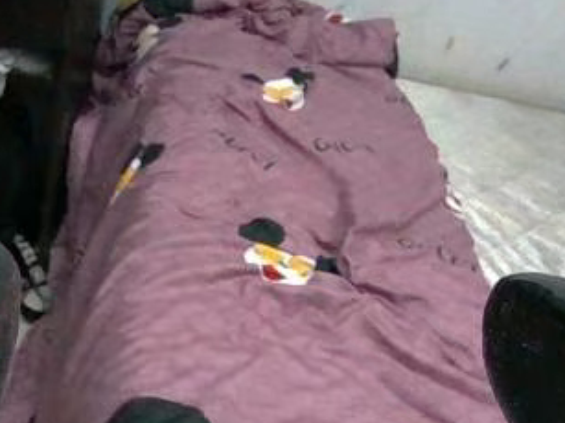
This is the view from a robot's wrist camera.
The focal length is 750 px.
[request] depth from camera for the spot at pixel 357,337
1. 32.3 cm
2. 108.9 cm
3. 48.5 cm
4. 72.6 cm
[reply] 4.
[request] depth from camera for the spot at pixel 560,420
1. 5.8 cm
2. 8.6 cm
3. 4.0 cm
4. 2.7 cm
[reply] 2.
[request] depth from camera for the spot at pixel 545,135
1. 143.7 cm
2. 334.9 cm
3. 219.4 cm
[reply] 1.
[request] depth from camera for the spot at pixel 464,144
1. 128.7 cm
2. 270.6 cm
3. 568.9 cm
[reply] 1.
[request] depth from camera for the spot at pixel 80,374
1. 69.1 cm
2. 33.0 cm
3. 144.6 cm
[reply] 1.
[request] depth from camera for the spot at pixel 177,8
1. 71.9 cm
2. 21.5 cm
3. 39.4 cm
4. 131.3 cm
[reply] 4.
